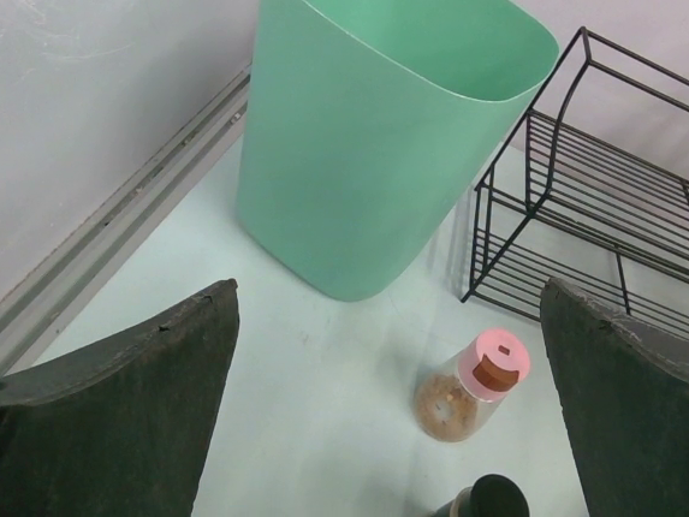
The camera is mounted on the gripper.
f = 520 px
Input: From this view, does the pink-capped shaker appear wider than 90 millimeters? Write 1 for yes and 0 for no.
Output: 0
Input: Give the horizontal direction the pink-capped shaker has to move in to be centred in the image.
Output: left
